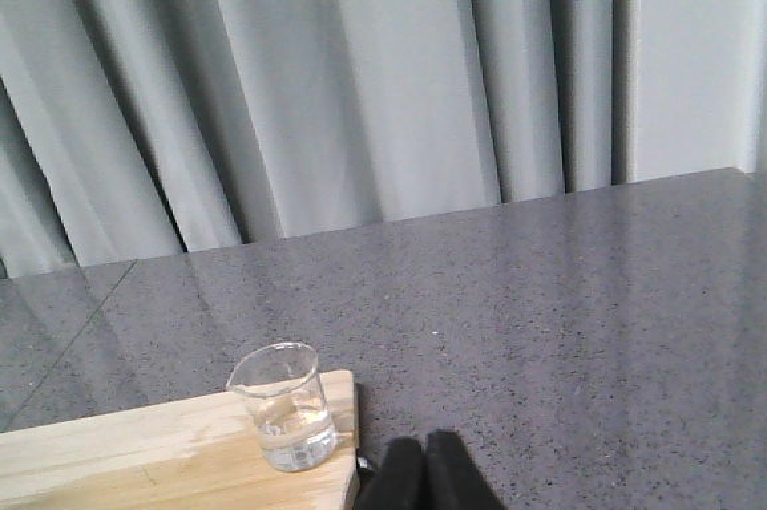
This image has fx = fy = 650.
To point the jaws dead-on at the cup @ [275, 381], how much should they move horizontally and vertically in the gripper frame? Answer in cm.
left by 8.6 centimeters / down by 10.2 centimeters
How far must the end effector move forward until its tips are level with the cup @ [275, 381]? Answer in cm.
23.7 centimeters
